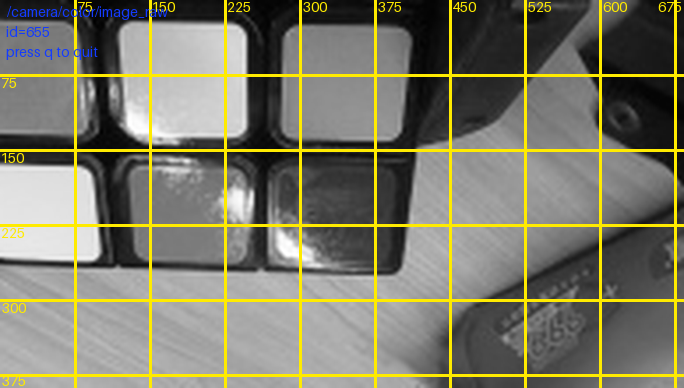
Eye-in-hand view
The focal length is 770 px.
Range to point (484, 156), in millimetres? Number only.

245

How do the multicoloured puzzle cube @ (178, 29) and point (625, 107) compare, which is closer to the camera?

multicoloured puzzle cube @ (178, 29)

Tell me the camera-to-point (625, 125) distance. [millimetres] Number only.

137

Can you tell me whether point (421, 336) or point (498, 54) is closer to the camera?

point (498, 54)

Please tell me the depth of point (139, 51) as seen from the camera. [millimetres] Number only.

76

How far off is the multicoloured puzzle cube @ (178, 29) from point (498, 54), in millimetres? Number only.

31

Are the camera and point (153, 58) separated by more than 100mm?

Nope.

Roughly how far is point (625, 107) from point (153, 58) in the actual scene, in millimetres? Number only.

91

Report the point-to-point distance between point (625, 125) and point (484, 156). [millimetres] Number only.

108

